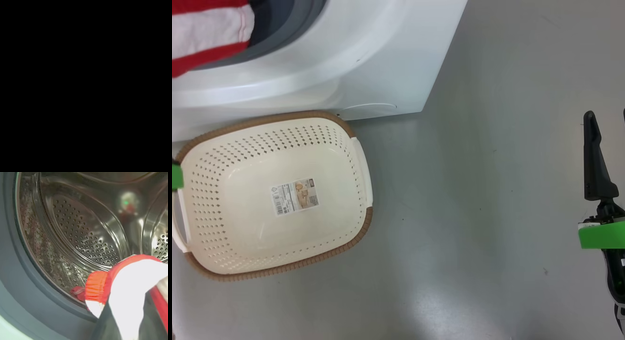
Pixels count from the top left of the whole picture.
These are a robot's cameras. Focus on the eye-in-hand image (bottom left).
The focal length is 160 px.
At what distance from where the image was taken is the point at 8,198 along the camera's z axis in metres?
0.207

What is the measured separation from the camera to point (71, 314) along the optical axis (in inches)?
9.66

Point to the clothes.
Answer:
(136,278)

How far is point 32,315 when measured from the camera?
21.0 cm

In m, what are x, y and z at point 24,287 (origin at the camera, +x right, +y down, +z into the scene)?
(-0.073, 0.040, 0.226)

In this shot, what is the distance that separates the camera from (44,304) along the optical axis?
23.4 centimetres

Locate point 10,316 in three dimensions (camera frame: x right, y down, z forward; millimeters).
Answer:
(-77, 66, 192)

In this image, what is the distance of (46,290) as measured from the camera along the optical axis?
0.815ft

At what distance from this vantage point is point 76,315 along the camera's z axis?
24.5 centimetres

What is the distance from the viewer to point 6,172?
188 mm

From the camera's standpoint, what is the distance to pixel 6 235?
217 millimetres
